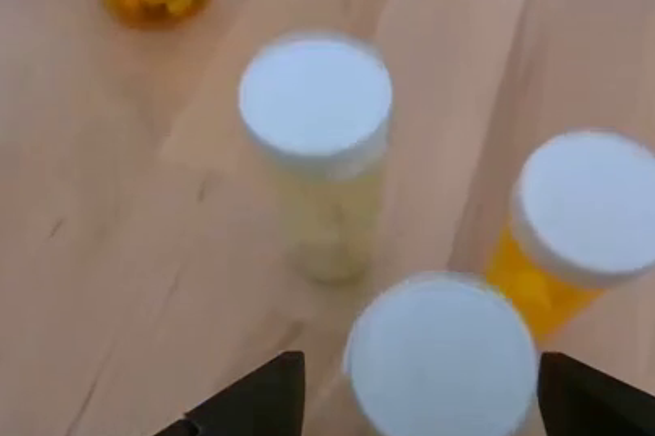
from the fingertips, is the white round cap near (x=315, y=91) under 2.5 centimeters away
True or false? False
